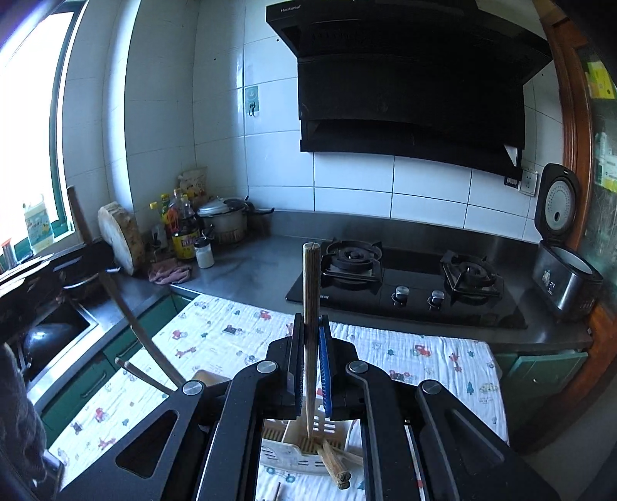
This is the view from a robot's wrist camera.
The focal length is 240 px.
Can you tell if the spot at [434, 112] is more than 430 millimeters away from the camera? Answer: yes
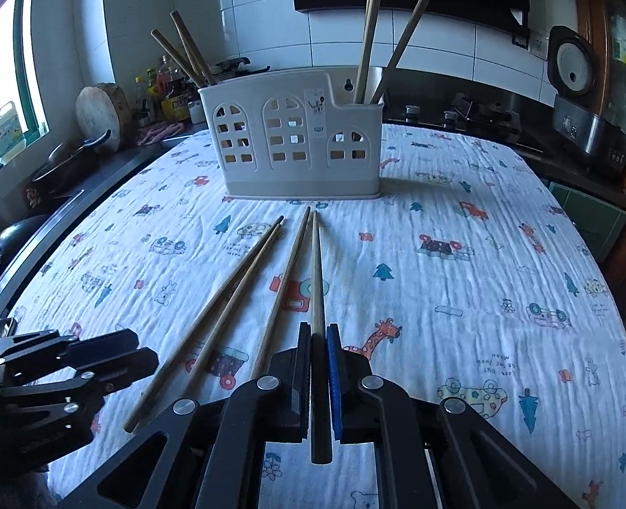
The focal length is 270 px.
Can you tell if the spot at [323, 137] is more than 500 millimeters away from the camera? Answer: no
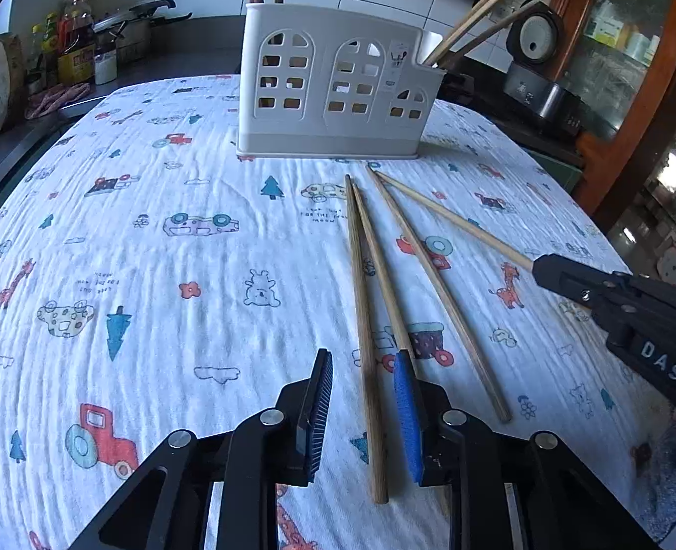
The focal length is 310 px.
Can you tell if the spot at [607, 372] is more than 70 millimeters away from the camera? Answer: yes
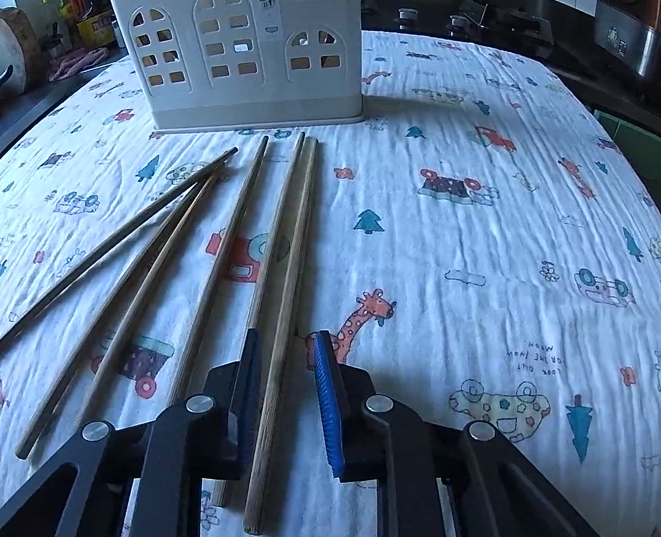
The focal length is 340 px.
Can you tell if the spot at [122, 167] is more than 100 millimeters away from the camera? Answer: yes
